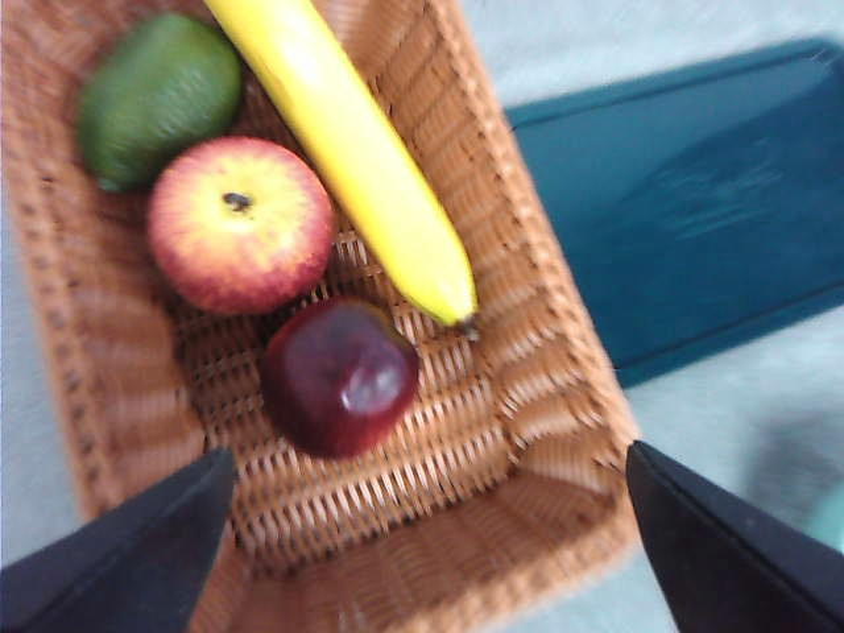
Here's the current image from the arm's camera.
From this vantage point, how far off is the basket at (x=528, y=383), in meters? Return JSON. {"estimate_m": 0.265}
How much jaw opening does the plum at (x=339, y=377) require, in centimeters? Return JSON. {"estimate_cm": 6.0}
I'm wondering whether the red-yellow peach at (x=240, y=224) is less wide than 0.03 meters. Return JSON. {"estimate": false}
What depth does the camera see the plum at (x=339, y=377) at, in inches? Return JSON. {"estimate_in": 8.7}
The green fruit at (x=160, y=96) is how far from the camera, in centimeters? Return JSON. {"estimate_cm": 24.3}
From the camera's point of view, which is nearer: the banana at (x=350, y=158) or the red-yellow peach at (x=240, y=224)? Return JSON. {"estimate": "red-yellow peach"}
